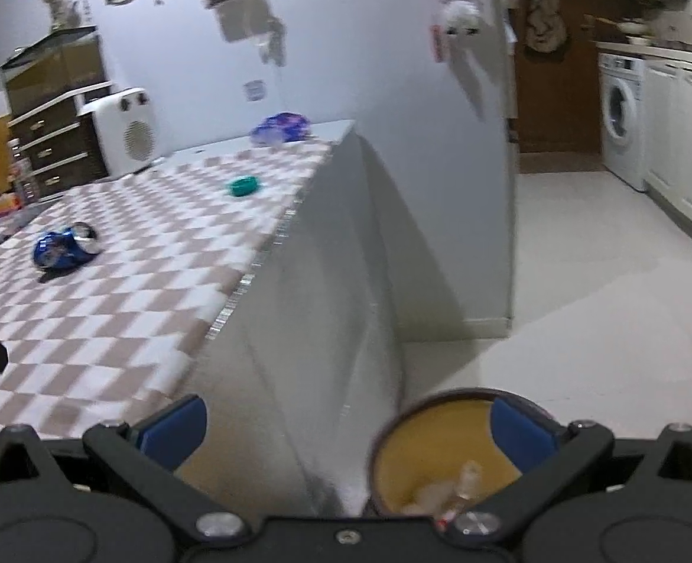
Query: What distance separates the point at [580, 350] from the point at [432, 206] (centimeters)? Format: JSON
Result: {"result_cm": 67.8}
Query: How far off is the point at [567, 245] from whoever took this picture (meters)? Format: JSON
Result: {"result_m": 1.855}
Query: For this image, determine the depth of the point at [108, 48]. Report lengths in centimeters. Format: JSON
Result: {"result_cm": 112.8}
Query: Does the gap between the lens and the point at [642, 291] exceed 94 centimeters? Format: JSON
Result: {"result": true}
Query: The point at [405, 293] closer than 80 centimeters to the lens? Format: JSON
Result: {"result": false}
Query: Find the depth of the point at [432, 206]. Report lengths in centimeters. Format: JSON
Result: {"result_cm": 125.0}
